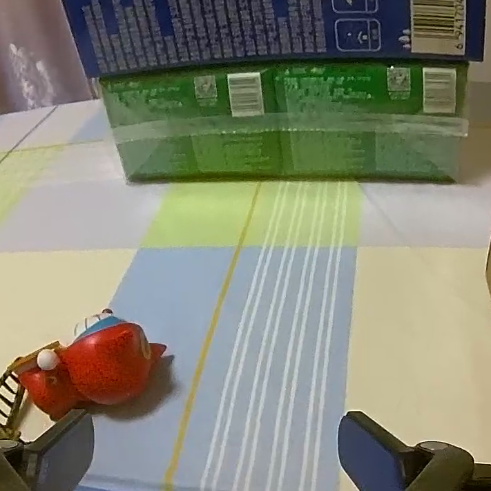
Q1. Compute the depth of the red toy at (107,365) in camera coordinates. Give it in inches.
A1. 9.2 in

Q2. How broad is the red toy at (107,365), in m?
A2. 0.038 m

